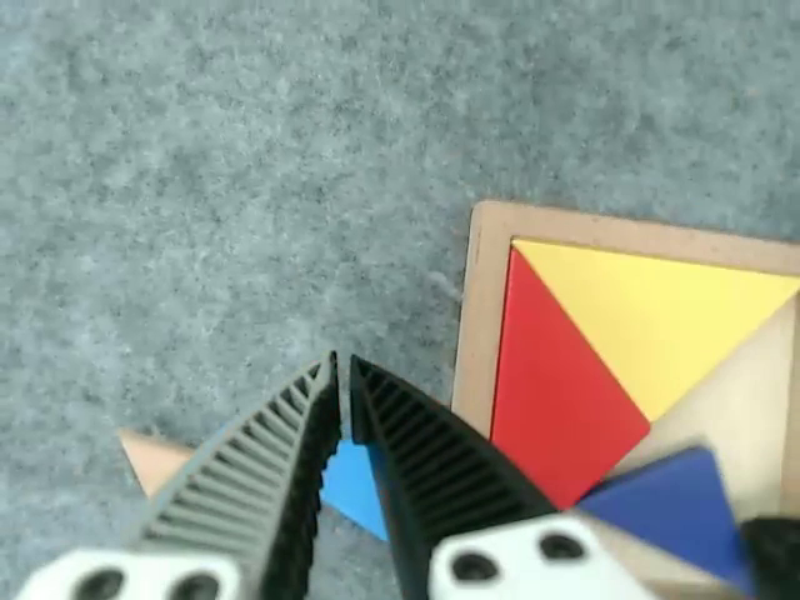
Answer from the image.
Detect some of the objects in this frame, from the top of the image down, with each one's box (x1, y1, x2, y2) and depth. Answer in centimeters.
- wooden puzzle tray: [452, 200, 800, 598]; 18.2 cm
- yellow triangle block: [512, 240, 800, 421]; 17.0 cm
- red triangle block: [491, 249, 650, 509]; 16.5 cm
- light blue block: [321, 440, 388, 541]; 15.6 cm
- dark blue block: [579, 448, 755, 596]; 17.2 cm

